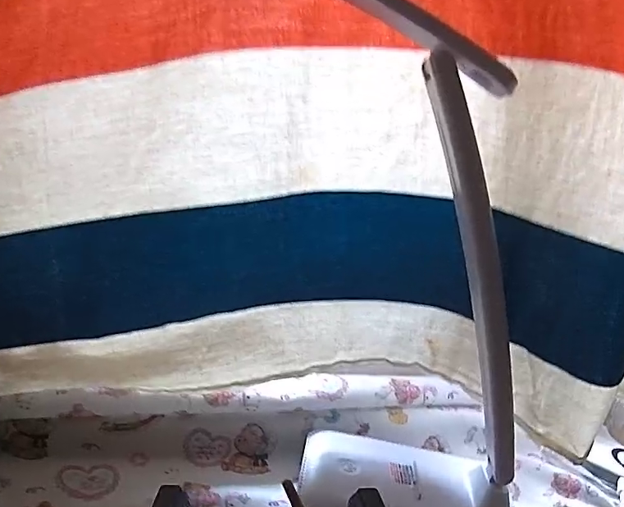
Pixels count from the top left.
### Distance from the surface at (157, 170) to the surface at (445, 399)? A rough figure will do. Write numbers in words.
Twenty-five centimetres.

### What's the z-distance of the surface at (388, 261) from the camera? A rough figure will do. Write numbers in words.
Twenty-eight centimetres.

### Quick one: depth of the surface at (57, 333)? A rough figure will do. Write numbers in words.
Twenty-five centimetres.

